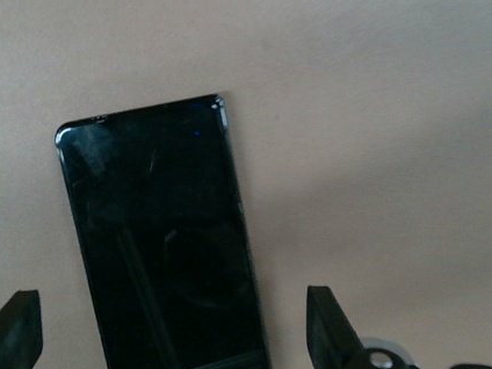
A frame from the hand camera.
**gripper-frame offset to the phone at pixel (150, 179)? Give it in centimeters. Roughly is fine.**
It's 1 centimetre to the left, 4 centimetres up and 3 centimetres forward.

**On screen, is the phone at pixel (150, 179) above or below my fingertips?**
In the photo, the phone at pixel (150, 179) is above the fingertips.

